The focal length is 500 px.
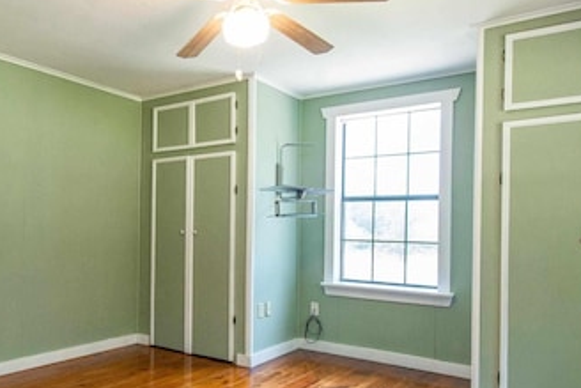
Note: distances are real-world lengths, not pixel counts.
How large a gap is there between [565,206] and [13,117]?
3682mm

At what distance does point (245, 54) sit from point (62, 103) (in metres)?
1.59

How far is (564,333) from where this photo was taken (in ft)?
10.0

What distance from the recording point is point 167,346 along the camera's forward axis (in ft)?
14.7

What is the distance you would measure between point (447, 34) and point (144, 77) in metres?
2.30

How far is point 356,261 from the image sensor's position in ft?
15.4

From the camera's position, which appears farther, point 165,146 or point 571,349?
point 165,146

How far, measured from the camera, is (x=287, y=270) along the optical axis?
4693 millimetres

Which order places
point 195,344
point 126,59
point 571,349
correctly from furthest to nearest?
point 195,344 → point 126,59 → point 571,349

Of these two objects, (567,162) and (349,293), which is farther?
(349,293)

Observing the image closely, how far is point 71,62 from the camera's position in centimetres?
370

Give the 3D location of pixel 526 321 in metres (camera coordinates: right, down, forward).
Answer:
(1.32, 0.74, 3.15)

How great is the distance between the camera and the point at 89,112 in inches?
165

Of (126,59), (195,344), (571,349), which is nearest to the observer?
(571,349)

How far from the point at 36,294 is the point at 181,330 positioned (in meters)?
1.32

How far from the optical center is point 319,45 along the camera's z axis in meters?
2.54

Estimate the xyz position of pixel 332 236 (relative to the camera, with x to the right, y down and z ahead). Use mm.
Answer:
(342, 394, 4712)

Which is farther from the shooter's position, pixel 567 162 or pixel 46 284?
pixel 46 284

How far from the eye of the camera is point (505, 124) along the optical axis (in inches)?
128

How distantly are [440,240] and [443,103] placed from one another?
1098 mm

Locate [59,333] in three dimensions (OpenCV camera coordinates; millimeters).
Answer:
(-1909, 1155, 3852)

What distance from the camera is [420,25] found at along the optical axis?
3.29m

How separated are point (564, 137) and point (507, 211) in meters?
0.50
